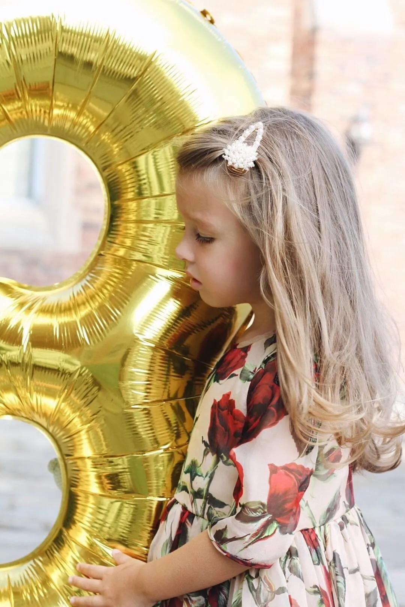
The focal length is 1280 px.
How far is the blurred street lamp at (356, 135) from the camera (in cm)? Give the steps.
Edge pixels: (365, 111), (354, 165)
True size ≈ 16.2 cm
Apparent size = √((365 − 354)² + (165 − 111)²) = 55 px
Depth = focal length × true size ÷ apparent size = 1280 × 16.2 ÷ 55 = 377.0 cm
